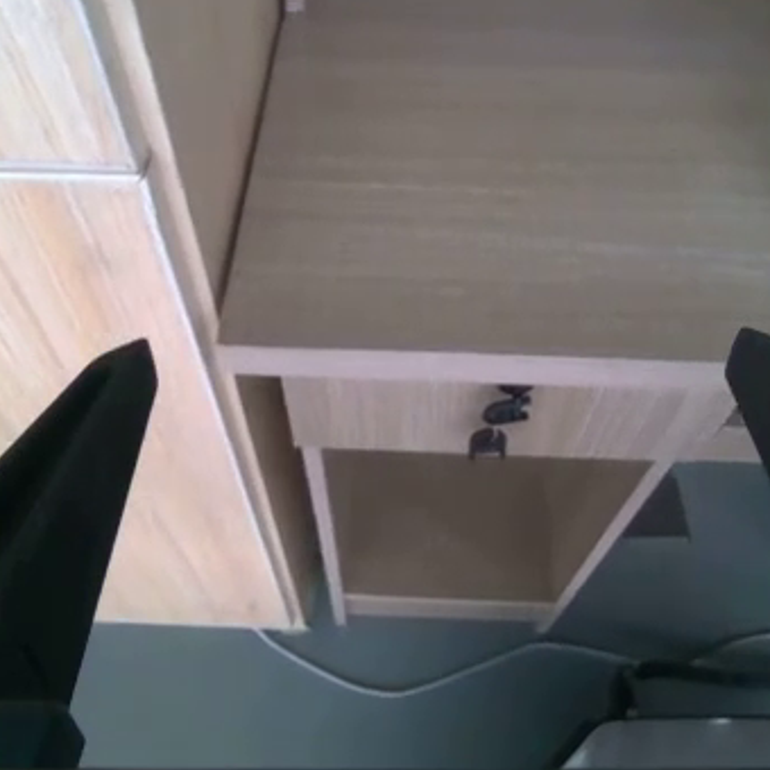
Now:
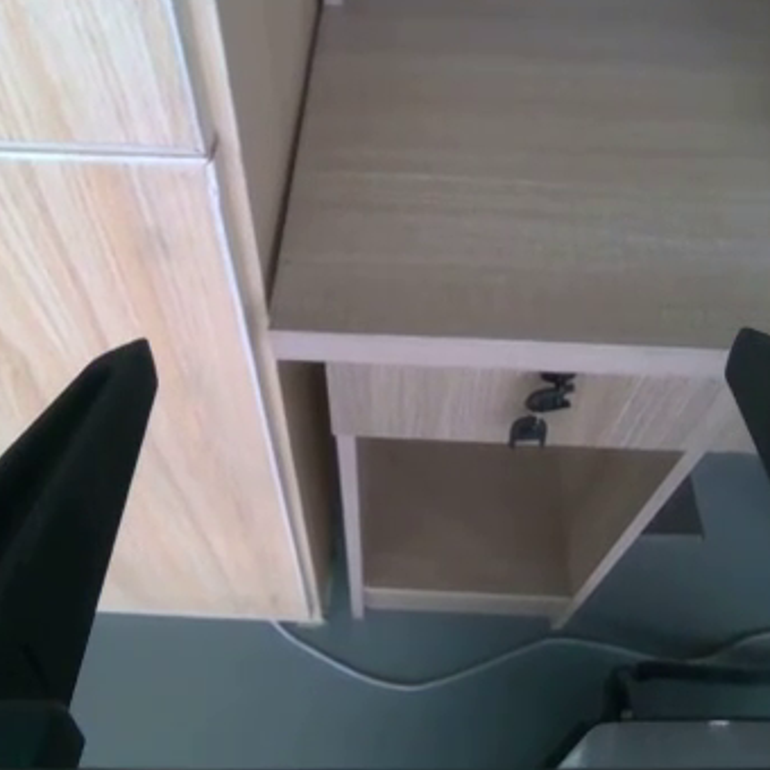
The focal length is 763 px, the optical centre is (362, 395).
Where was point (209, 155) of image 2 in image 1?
[142, 171]
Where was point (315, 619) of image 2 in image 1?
[297, 626]
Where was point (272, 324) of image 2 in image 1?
[223, 339]
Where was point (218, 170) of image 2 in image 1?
[153, 187]
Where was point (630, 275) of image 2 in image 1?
[587, 284]
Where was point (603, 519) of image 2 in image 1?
[581, 525]
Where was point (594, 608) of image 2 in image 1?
[577, 612]
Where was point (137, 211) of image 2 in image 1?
[74, 228]
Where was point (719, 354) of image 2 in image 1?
[675, 365]
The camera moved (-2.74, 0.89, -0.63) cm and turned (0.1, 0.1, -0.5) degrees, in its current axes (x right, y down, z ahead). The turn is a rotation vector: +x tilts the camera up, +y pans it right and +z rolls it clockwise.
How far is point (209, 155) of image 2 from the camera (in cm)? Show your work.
Same point in image 1: (142, 171)
Lens distortion: small
Without the rotation = (142, 171) rotated by (-0.1, -0.1, 0.5) degrees = (143, 170)
Shift in x = 143 - 209 = -66 px
Pixels from centre = 143 - 362 = -219 px
Depth = (focal length * move right - pixels from centre * move ahead) / shift = (763 * (-2.74) - (-219) * (-0.63)) / (-66) = (-2090.62 - 137.97) / (-66) = -2228.59 / (-66) = 33.8 cm
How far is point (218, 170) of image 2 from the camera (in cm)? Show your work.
Same point in image 1: (153, 187)
Lens distortion: small
Without the rotation = (153, 187) rotated by (-0.1, -0.1, 0.5) degrees = (153, 187)
Shift in x = 153 - 218 = -65 px
Pixels from centre = 153 - 362 = -209 px
Depth = (focal length * move right - pixels from centre * move ahead) / shift = (763 * (-2.74) - (-209) * (-0.63)) / (-65) = (-2090.62 - 131.67) / (-65) = -2222.29 / (-65) = 34.2 cm
